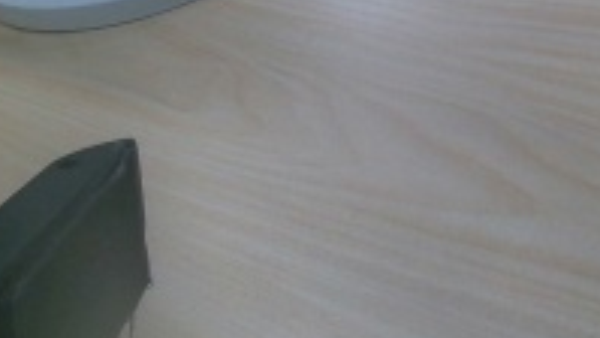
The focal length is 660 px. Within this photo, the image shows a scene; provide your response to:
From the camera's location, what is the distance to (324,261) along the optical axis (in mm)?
185

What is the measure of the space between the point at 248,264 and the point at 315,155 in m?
0.04

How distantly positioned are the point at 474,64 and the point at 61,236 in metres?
0.17

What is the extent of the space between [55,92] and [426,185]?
0.16 m

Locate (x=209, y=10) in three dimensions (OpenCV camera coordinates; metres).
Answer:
(-0.038, -0.067, 0.276)

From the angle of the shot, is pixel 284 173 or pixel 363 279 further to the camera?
pixel 284 173

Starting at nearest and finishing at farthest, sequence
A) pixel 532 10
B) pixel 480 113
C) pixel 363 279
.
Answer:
1. pixel 363 279
2. pixel 480 113
3. pixel 532 10

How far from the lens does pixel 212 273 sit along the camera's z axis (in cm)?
19.3

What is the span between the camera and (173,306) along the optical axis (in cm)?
18.9

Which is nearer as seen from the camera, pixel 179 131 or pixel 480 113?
pixel 480 113

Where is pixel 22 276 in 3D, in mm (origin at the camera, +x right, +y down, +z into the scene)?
(-28, 11, 70)

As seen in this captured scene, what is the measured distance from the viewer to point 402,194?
19.2 centimetres

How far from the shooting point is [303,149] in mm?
213

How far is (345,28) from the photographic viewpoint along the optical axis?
0.806ft

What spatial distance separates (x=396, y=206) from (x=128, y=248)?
0.11 m

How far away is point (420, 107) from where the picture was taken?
0.21 meters

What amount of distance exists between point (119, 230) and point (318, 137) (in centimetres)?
12.7

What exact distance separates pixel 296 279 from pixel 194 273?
0.03 metres

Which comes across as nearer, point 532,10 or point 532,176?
point 532,176

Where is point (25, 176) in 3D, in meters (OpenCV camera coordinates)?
(-0.097, 0.002, 0.240)

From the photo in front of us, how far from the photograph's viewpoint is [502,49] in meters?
0.22

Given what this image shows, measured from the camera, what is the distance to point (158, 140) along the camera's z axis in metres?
0.23

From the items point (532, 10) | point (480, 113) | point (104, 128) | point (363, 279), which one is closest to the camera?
point (363, 279)
